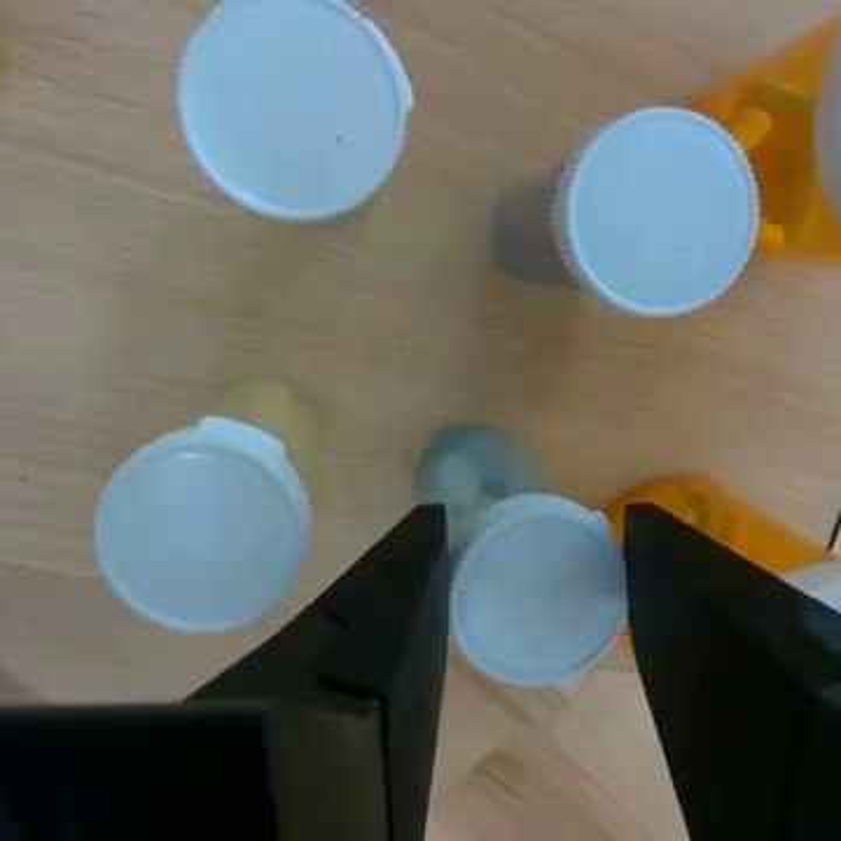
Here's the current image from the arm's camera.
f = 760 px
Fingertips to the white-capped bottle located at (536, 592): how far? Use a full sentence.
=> The straight-line distance between the gripper tips and the white-capped bottle located at (536, 592) is 8 mm.
